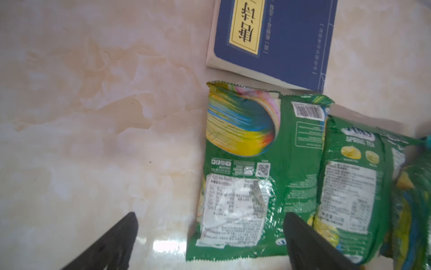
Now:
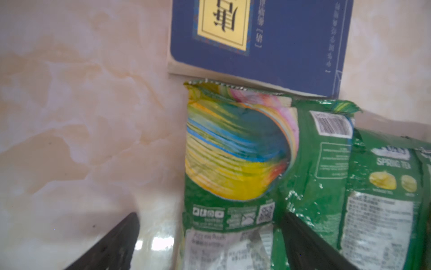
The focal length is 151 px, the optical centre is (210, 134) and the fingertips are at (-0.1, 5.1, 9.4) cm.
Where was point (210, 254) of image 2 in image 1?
[222, 189]
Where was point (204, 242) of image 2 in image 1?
[218, 182]
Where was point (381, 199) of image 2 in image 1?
[349, 166]
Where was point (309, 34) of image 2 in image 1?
[300, 47]
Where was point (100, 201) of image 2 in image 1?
[155, 146]
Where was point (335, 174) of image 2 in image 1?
[309, 144]
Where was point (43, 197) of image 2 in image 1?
[124, 137]
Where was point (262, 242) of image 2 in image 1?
[261, 192]
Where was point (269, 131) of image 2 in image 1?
[259, 113]
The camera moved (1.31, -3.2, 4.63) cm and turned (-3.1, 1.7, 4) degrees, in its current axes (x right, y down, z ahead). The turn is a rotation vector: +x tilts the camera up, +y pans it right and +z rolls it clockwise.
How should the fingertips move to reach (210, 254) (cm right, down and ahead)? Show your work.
Same point in image 1: (222, 189)
Lens distortion: small
Corrected for the turn = (222, 189) rotated by (3.1, -1.7, -4) degrees = (221, 179)
Shift in y = 179 − 254 = -75 px
Pixels from centre = 179 − 134 = 45 px
Depth = (focal length × move down − pixels from centre × move ahead) ÷ shift = (151 × (-3.2) − 45 × 4.63) ÷ (-75) = (-483.2 − 208.35) ÷ (-75) = -691.55 ÷ (-75) = 9.2 cm
Right of the camera ≈ 0.0 cm
Down from the camera ≈ 6.8 cm
Offset = (right, down, depth) − fingertips = (0.0, 6.8, 9.2) − (-0.1, 5.1, 9.4) = (0.1, 1.7, -0.2) cm
Between the fingers? maybe
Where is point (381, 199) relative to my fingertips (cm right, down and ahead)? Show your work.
Same point in image 1: (349, 166)
Lens distortion: small
Corrected for the turn = (349, 166) rotated by (3.1, -1.7, -4) degrees = (341, 148)
Shift in y = 148 − 199 = -51 px
Pixels from centre = 148 − 134 = 14 px
Depth = (focal length × move down − pixels from centre × move ahead) ÷ shift = (151 × (-3.2) − 14 × 4.63) ÷ (-51) = (-483.2 − 64.82) ÷ (-51) = -548.02 ÷ (-51) = 10.7 cm
Right of the camera ≈ 12.2 cm
Down from the camera ≈ 4.3 cm
Offset = (right, down, depth) − fingertips = (12.2, 4.3, 10.7) − (-0.1, 5.1, 9.4) = (12.3, -0.8, 1.3) cm
Between the fingers? no
